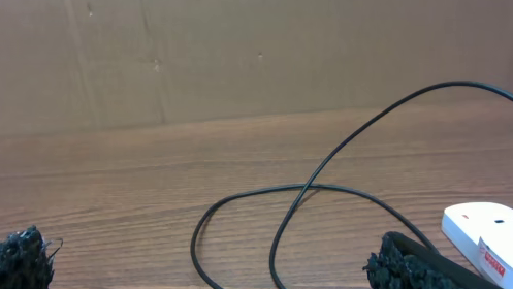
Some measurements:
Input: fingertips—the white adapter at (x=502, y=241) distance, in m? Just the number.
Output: 0.266
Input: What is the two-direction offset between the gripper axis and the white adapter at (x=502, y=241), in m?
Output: right by 0.211; down by 0.110
